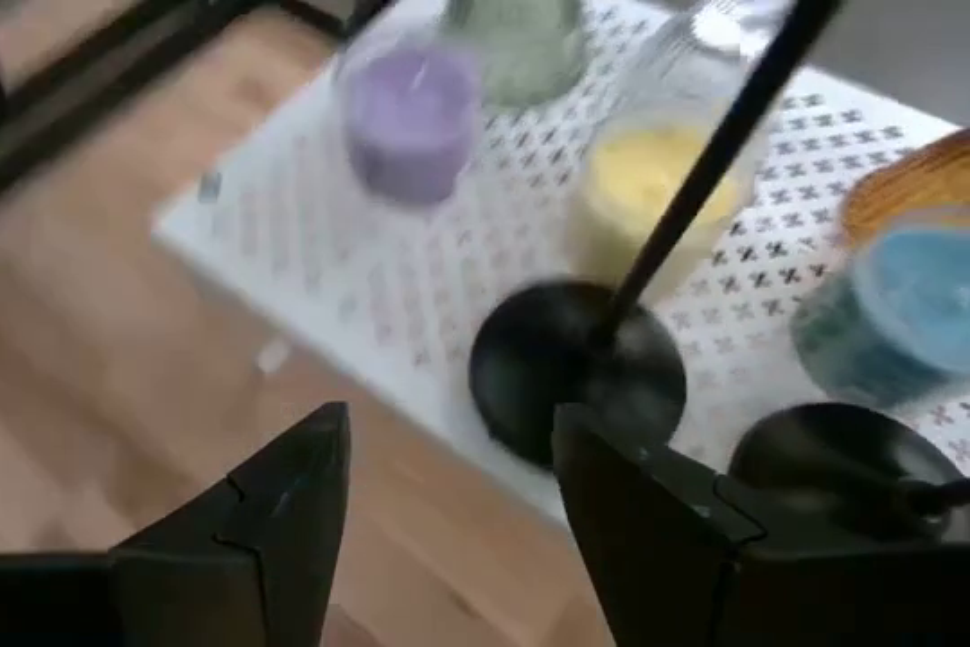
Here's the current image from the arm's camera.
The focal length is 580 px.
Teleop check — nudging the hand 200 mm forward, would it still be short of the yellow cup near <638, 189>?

No

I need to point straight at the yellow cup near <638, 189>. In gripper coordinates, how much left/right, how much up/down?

Right: 63 mm, up: 31 mm

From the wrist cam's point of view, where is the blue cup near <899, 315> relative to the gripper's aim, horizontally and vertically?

Right: 126 mm, up: 2 mm

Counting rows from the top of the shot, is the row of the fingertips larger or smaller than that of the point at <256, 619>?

Smaller

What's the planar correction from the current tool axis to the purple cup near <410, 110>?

Left: 10 mm, up: 54 mm

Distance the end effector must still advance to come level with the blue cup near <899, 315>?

55 mm

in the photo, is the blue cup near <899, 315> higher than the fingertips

Yes

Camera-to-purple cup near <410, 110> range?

204 mm

